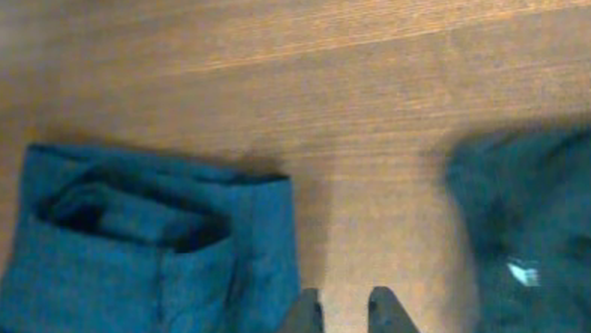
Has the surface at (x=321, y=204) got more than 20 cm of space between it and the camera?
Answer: Yes
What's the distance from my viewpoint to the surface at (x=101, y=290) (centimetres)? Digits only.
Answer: 38.6
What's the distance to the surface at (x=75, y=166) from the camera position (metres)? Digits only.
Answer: 0.425
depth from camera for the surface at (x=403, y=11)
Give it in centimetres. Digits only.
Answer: 34.9
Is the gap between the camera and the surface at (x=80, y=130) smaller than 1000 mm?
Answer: Yes
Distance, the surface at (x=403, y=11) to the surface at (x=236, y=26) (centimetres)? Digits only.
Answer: 14.2
